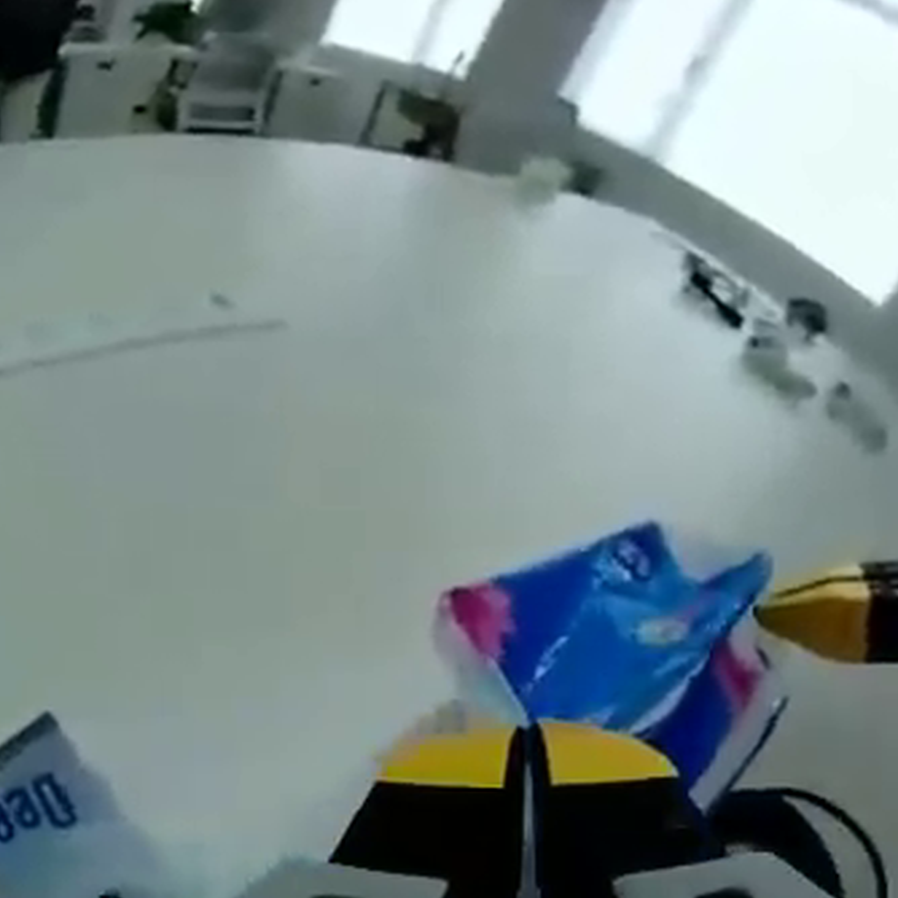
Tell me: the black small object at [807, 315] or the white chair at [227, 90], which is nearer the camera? black small object
